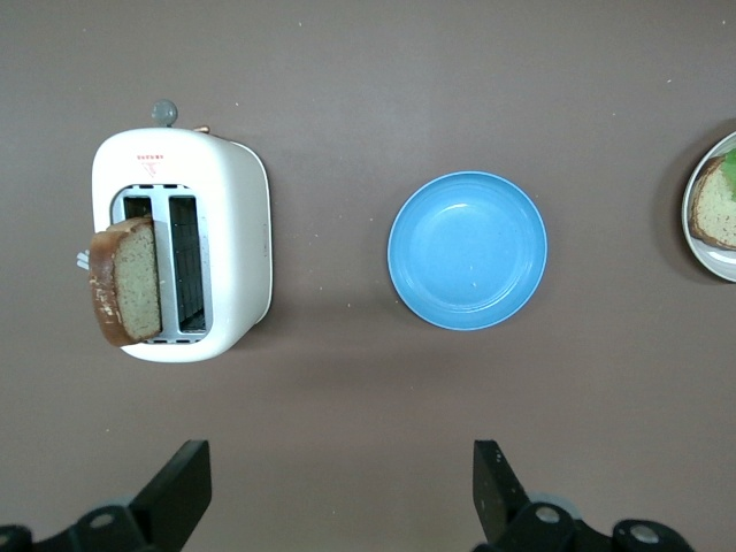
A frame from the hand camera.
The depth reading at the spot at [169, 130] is 399 millimeters.
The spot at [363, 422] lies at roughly 615 millimeters from the camera.
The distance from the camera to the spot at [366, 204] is 564 millimeters.
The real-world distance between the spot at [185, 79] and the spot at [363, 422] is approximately 496 millimeters.
